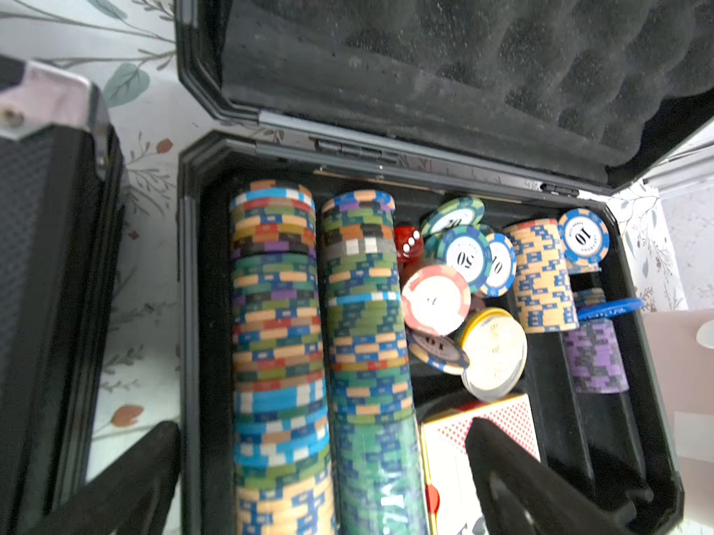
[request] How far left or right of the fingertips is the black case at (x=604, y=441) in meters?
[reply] Right 0.20 meters.
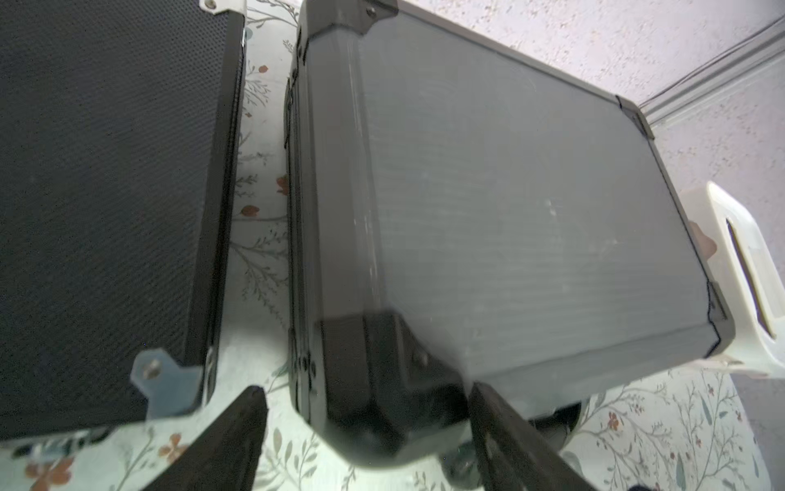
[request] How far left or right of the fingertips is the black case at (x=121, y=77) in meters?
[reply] Left 0.11 meters.
